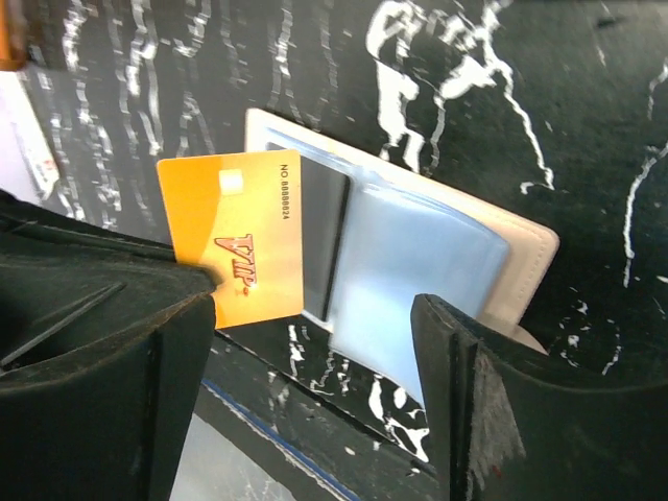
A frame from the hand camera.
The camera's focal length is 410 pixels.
left/right distance from the fingertips to the card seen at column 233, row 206
Reply in plain English.
I need to move sideways to line up with the card, and the move is 3.2 centimeters to the left.
The card is how far from the camera? Reply in plain English.
Along the camera's viewing axis, the card is 16.4 centimeters out.
